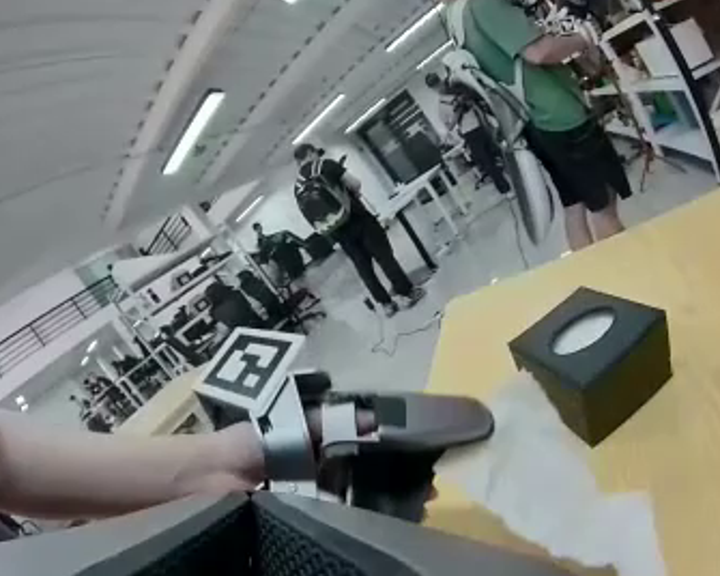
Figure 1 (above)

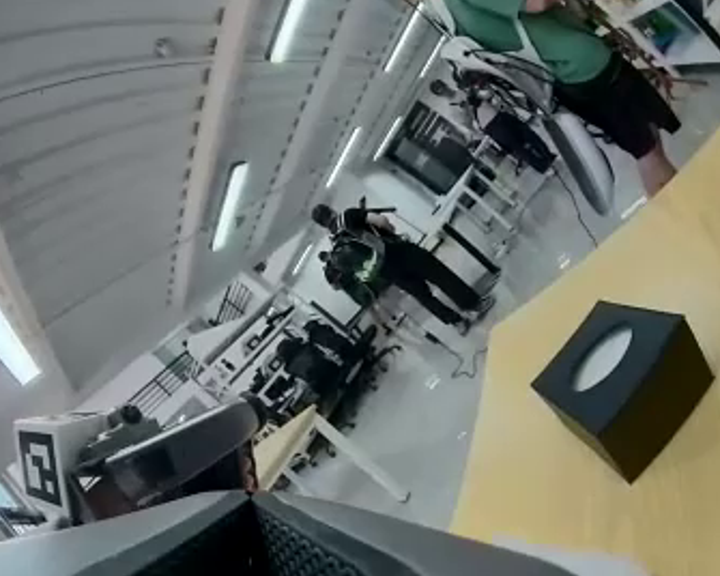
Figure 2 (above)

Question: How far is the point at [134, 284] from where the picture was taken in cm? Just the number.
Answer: 295

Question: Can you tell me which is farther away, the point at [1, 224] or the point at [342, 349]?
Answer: point at [342, 349]

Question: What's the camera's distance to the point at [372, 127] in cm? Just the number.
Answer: 509

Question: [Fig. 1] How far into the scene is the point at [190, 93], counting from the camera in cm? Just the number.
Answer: 267

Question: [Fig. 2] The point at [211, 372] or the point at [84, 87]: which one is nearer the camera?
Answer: point at [84, 87]

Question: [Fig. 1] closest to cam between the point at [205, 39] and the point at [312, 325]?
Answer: point at [205, 39]

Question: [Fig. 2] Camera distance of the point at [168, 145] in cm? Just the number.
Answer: 228

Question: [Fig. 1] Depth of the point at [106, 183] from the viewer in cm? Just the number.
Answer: 277

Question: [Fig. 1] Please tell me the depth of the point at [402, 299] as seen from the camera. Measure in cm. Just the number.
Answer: 308

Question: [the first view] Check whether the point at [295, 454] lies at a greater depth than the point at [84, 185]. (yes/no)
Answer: No.

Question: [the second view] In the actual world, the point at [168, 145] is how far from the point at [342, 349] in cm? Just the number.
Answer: 310

